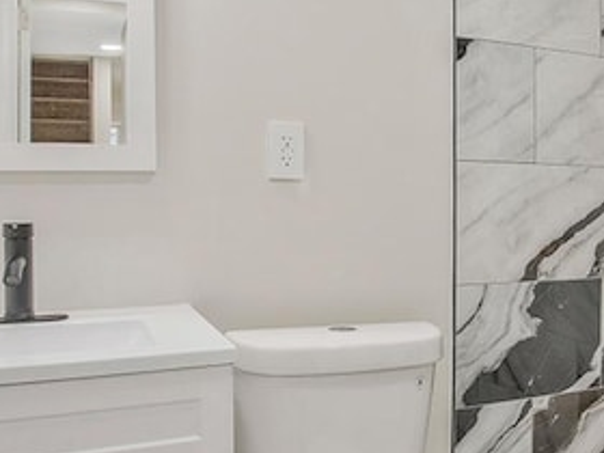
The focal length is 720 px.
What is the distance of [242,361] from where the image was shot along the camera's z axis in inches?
57.5

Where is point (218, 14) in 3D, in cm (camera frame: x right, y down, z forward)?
(-17, -47, 168)

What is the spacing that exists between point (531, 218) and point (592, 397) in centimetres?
56

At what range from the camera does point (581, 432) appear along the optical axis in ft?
6.31

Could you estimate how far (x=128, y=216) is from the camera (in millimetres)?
1637

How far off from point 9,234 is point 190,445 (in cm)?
58

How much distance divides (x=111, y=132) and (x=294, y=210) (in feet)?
1.37

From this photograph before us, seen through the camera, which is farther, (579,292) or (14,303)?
(579,292)

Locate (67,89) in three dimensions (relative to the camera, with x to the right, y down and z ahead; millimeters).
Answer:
(-459, -276, 1605)

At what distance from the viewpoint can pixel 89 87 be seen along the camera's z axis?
63.5 inches

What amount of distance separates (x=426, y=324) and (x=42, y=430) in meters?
0.81

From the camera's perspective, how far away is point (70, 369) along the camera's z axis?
115cm

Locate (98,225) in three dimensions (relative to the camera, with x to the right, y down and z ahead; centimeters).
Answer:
(-41, 0, 162)

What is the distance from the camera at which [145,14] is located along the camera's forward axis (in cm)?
162

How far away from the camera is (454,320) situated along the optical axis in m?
1.84

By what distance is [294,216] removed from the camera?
1.73 m

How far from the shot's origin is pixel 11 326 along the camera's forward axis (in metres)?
1.50

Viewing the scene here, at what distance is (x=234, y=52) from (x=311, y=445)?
875 millimetres

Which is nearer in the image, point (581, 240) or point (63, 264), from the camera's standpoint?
point (63, 264)

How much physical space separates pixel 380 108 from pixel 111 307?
76 centimetres

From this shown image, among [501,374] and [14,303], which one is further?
[501,374]
